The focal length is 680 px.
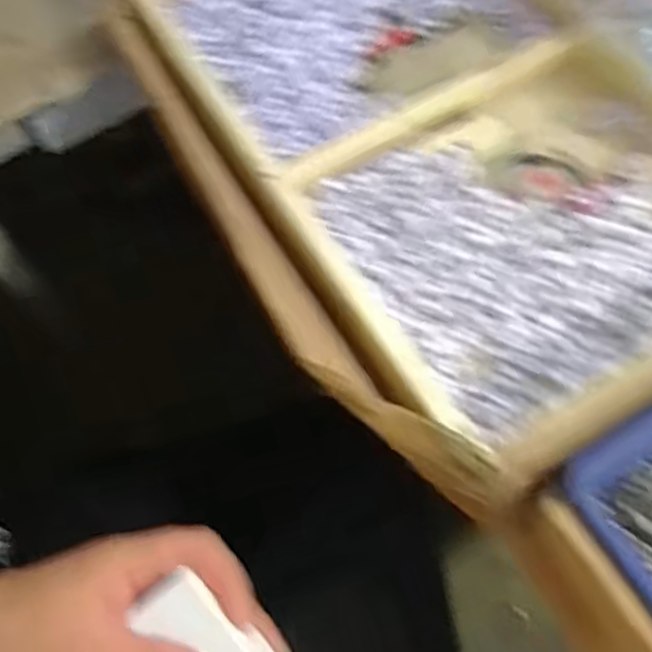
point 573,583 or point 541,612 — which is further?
point 541,612

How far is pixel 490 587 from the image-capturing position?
0.97 m

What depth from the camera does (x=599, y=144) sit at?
343 millimetres

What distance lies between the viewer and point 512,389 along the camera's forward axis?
0.933 ft

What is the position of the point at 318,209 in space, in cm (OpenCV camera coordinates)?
(-0.4, -5.4, 32.1)

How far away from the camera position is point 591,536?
0.723ft

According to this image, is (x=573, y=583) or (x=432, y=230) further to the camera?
(x=432, y=230)

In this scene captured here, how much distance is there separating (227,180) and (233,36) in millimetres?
95

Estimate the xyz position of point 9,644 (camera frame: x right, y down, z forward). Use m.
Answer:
(-0.132, 0.133, 0.279)

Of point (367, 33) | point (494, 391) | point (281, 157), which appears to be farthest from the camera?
point (367, 33)

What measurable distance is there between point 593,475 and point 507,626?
0.82 metres

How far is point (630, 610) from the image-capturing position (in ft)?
0.70

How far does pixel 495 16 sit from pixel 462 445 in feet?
0.84

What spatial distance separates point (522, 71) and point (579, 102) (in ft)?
0.11

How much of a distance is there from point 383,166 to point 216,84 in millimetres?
101

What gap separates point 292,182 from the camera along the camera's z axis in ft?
1.04

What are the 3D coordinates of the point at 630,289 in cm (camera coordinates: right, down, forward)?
(13.3, -1.5, 30.2)

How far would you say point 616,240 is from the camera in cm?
31.3

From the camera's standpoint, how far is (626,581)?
216mm

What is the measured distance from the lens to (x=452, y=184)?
32.5 centimetres

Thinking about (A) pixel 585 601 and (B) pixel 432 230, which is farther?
(B) pixel 432 230

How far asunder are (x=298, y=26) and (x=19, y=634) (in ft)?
1.04

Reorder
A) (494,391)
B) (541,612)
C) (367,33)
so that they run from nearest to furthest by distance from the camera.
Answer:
(494,391)
(367,33)
(541,612)
